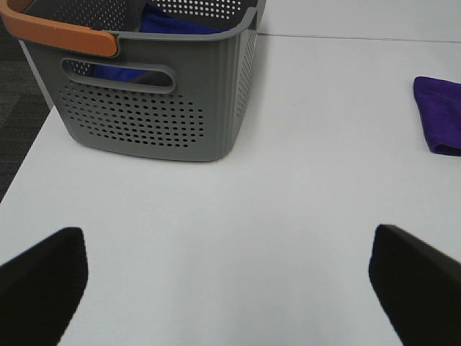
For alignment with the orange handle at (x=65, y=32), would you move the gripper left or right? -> Left
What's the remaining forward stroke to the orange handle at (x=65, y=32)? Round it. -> 0.25 m
